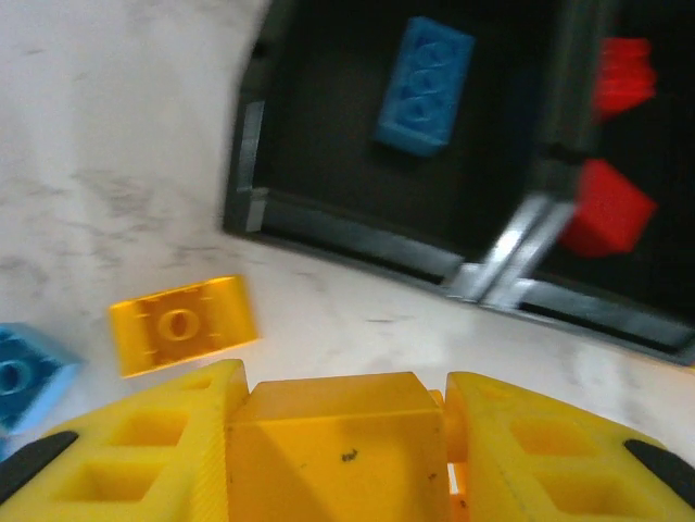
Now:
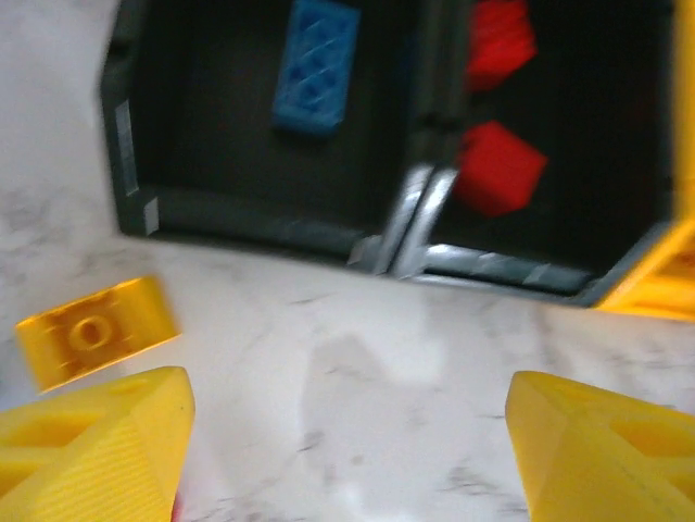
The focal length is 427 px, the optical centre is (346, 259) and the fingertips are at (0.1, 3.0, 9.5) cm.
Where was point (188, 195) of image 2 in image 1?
[295, 199]
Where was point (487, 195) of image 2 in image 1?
[585, 235]
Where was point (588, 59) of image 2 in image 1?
out of view
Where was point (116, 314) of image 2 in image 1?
[204, 310]
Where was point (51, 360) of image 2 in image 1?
[138, 346]
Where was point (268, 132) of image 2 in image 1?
[368, 146]
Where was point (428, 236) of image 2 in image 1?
[532, 270]
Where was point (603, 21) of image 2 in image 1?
out of view
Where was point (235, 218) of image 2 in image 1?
[337, 227]
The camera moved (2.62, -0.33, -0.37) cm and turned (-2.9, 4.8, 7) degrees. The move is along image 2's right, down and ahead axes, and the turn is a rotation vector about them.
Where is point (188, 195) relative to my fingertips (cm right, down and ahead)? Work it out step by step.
In image 1: (295, 199)
Lens distortion: small
With the camera's turn undone = (295, 199) rotated by (2.9, -4.8, -7) degrees = (249, 185)
Shift in x = 249 − 188 = 61 px
Pixels from centre = 249 − 346 = -97 px
Depth = (focal length × move right − pixels from centre × move ahead) ÷ shift = (427 × 2.62 − (-97) × (-0.37)) ÷ 61 = (1118.74 − 35.89) ÷ 61 = 1082.85 ÷ 61 = 17.8 cm
Right of the camera = (x − centre x) × depth ÷ focal length = (188 − 346) × 17.8 ÷ 427 = -6.6 cm
Down from the camera = (y − centre y) × depth ÷ focal length = (195 − 259) × 17.8 ÷ 427 = -2.7 cm
From the fingertips = (right, down, depth) − fingertips = (-6.6, -2.7, 17.8) − (0.1, 3.0, 9.5) = (-6.7, -5.7, 8.3) cm
Is that point where the fingertips would close? no
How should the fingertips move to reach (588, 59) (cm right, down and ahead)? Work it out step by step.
In image 1: out of view, so can't triangulate
Estimated depth ≈ 24.9 cm
Right of the camera ≈ 14.3 cm
Down from the camera ≈ -11.8 cm
From the fingertips = (right, down, depth) − fingertips = (14.3, -11.8, 24.9) − (0.1, 3.0, 9.5) = (14.2, -14.8, 15.4) cm
Is that point where the fingertips would close? no
